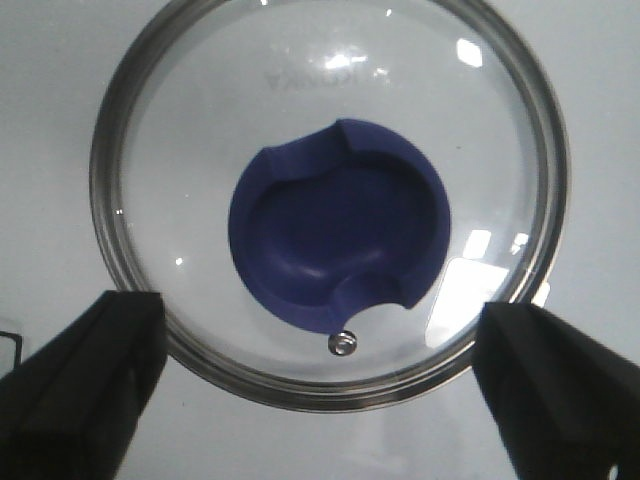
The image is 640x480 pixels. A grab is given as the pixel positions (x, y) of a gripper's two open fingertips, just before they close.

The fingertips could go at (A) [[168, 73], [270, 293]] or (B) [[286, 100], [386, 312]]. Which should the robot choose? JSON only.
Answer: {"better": "B", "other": "finger_hits_object"}

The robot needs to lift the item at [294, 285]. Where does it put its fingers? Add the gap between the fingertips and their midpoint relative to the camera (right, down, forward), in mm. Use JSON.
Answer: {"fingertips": [[210, 239], [464, 183]], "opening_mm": 87, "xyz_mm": [5, -2, 164]}

